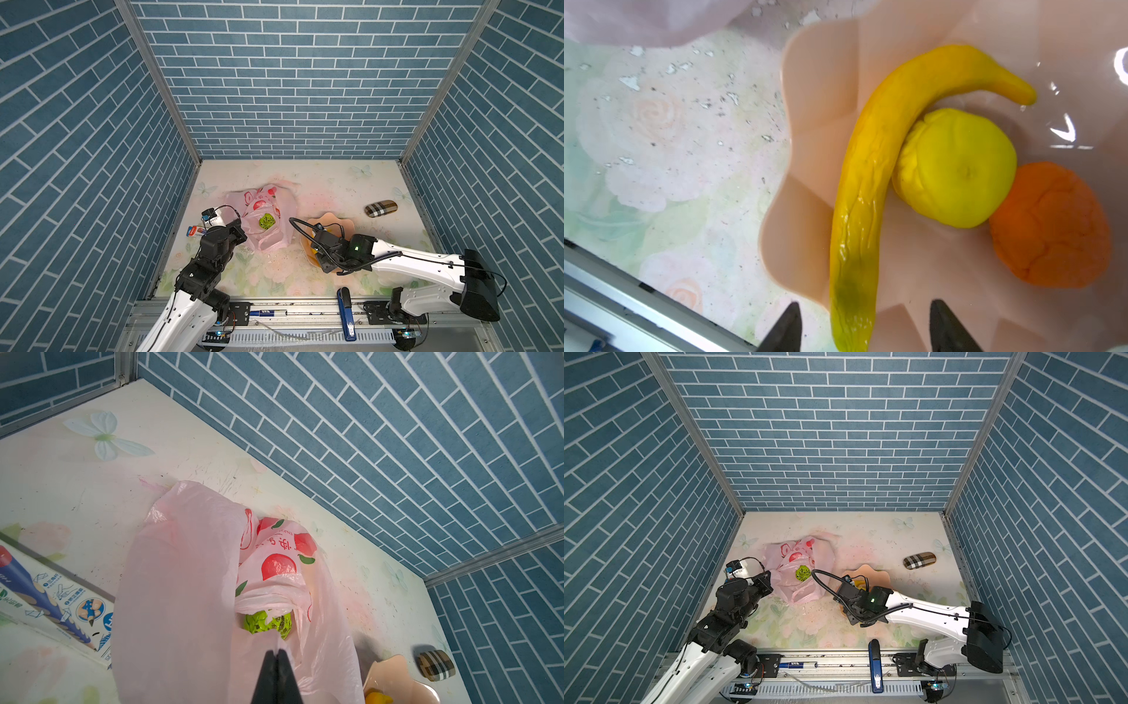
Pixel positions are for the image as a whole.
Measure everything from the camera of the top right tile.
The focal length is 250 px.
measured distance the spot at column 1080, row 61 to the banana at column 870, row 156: 14.7 cm.
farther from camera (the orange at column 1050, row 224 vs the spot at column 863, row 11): The spot at column 863, row 11.
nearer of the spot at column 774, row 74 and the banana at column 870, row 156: The banana at column 870, row 156.
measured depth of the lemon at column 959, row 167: 12.2 cm.
